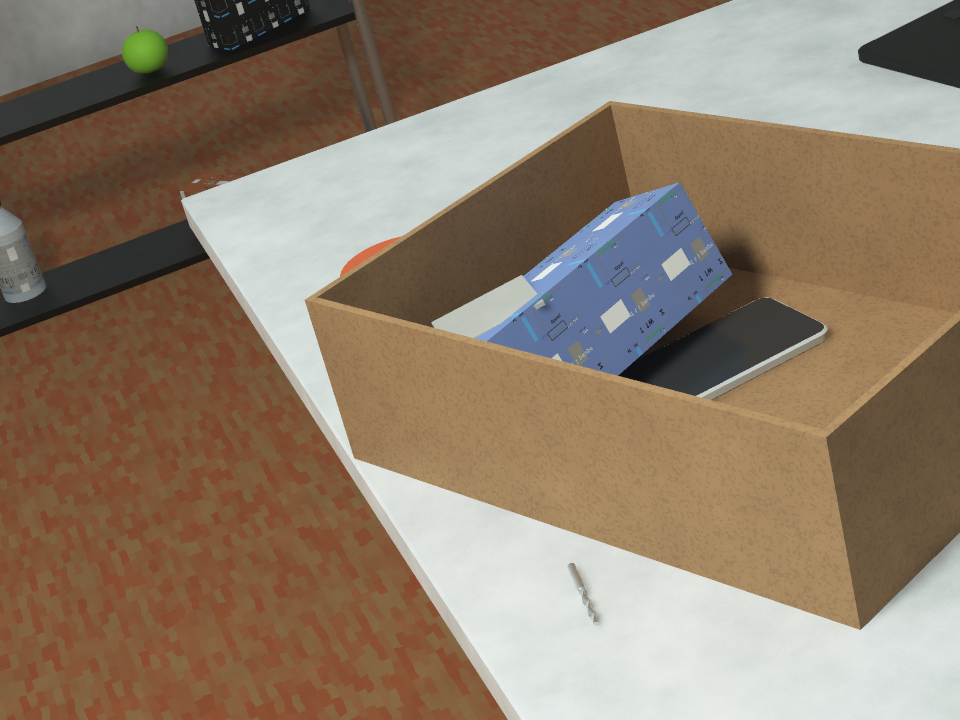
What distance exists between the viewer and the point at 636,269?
4.231 feet

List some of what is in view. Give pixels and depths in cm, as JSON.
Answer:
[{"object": "phone", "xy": [730, 350], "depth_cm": 130.7}]

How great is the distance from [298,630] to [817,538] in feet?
4.373

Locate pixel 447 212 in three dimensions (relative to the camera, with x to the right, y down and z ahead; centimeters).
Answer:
(-2.1, -9.7, 133.2)

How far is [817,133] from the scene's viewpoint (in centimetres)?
130.2

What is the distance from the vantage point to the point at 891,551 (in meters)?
1.054

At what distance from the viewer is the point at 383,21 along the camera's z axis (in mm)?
4091

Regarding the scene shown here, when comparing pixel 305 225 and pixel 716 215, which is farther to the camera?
pixel 305 225

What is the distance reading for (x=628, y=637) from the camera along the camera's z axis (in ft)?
3.571

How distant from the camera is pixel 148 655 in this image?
2321 mm

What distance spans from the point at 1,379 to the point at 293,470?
2.181 feet

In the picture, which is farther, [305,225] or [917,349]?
[305,225]

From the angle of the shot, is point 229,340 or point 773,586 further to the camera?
point 229,340

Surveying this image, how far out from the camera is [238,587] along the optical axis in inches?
94.52

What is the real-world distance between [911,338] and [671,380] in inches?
6.08

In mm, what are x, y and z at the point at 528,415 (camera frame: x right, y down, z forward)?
(28, 32, 1159)

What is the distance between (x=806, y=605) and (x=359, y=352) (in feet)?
1.104

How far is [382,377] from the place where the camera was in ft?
4.096
